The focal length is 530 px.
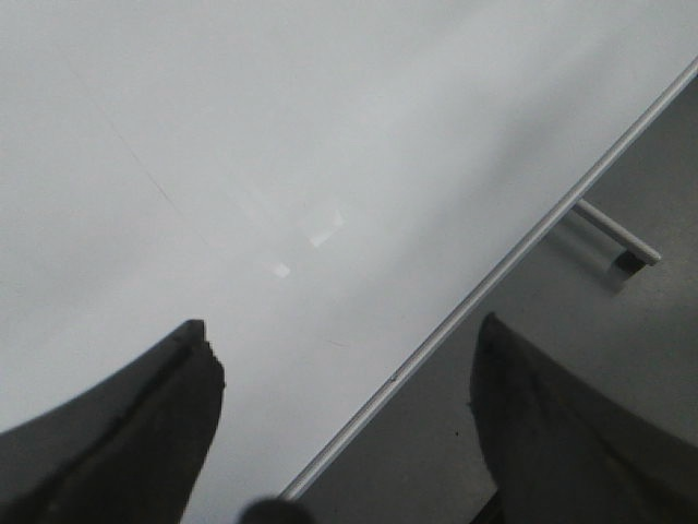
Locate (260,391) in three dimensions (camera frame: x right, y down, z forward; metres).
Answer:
(-0.061, 0.104, 0.363)

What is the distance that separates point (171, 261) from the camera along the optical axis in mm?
299

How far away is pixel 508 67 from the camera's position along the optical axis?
15.93 inches

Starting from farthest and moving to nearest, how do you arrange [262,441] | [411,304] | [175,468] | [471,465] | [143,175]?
[471,465] → [411,304] → [262,441] → [143,175] → [175,468]

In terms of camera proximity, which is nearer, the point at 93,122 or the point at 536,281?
the point at 93,122

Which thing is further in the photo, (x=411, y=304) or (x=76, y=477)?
(x=411, y=304)

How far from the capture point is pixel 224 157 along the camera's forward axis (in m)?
0.299

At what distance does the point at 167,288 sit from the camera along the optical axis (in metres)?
0.302

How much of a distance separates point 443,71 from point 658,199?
3.700 ft

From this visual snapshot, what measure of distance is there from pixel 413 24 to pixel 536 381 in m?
0.301

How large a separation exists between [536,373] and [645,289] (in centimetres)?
127.1

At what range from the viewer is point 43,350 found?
0.273m

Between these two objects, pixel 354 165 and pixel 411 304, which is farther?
pixel 411 304

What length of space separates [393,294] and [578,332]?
89.0 centimetres

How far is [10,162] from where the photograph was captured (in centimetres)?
24.0

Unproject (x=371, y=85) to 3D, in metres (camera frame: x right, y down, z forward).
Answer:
(0.014, -0.097, 0.341)

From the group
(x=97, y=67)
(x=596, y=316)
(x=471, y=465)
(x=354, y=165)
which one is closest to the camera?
(x=97, y=67)

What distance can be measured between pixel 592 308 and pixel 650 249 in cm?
17.0

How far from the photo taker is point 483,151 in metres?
0.418

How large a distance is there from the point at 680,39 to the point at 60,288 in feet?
1.905

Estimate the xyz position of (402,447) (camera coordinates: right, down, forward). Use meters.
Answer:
(0.106, 0.417, 1.073)

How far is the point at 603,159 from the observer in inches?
19.99

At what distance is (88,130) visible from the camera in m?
0.255
